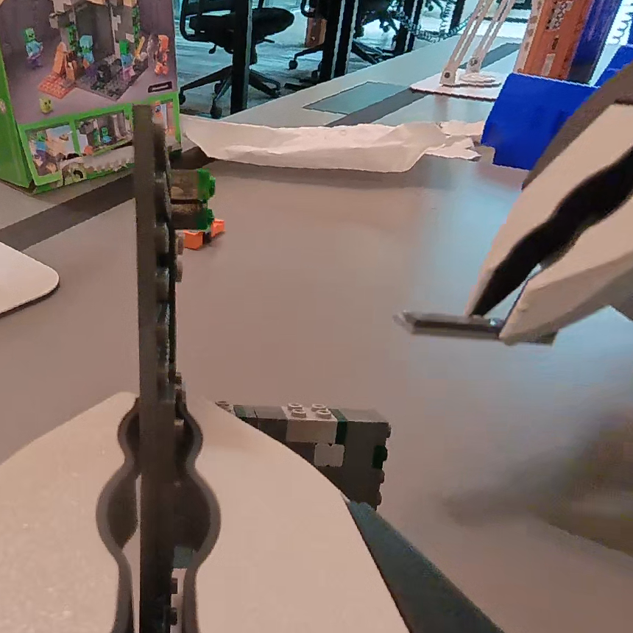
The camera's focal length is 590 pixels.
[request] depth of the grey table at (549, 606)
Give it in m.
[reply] about 0.231 m
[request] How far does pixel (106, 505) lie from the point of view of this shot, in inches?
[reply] about 3.3 in
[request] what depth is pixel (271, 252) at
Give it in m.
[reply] about 0.483 m
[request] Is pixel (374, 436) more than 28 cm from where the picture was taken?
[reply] no
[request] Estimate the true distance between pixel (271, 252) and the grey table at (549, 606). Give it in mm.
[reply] about 321 mm
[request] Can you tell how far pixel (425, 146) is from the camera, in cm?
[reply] about 63.2 cm
